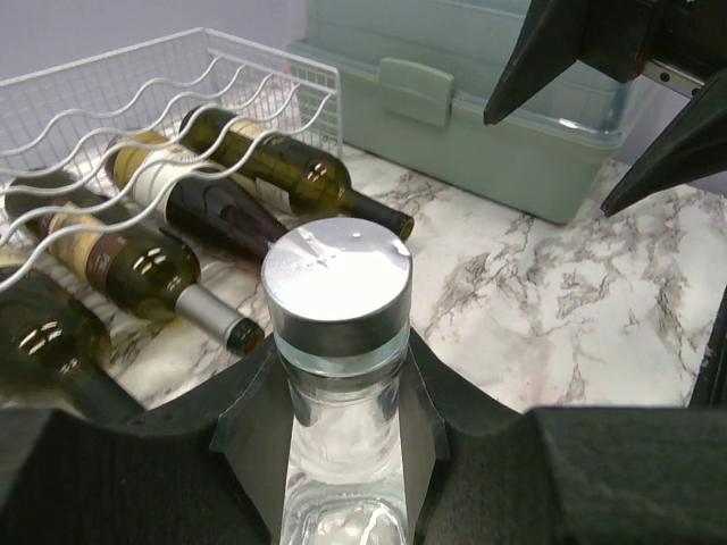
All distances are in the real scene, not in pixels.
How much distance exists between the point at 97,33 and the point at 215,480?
0.665 metres

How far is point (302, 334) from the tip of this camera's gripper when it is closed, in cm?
5.4

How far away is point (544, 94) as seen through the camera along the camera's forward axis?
1.396ft

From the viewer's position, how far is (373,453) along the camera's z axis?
144 mm

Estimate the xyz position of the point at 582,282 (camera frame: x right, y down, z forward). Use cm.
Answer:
(21.3, 0.4, 43.9)

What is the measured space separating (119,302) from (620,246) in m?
0.490

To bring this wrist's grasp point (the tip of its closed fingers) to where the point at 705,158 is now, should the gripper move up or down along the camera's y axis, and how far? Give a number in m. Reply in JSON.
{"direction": "up", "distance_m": 0.079}

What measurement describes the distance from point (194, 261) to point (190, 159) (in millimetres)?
116

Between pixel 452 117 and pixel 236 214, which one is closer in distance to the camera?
pixel 236 214

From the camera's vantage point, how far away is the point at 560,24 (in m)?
0.251

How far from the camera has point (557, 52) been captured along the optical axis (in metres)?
0.266

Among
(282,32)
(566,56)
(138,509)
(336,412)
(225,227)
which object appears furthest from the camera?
(282,32)

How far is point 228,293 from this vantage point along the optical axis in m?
0.415

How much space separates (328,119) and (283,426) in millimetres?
407

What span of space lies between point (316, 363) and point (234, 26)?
2.447 feet

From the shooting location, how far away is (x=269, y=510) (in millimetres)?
100

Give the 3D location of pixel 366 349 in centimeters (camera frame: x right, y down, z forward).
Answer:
(0.0, 1.6, 9.9)

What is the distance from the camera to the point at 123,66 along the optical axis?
46.7 centimetres

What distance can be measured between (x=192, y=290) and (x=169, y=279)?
2.0 centimetres

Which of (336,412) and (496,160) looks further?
(496,160)

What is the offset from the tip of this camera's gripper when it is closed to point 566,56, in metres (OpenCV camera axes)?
(0.130, -0.156, 0.124)

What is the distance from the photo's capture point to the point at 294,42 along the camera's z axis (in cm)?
56.9

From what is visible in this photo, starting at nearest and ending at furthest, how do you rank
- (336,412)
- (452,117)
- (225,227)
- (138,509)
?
(138,509)
(336,412)
(225,227)
(452,117)

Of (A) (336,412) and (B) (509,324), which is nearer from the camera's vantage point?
(A) (336,412)

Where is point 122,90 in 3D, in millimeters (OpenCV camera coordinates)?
(-265, -203, 476)

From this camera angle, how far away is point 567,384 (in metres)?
0.355

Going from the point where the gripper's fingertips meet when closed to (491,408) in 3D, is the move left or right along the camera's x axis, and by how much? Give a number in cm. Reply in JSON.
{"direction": "right", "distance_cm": 2.9}
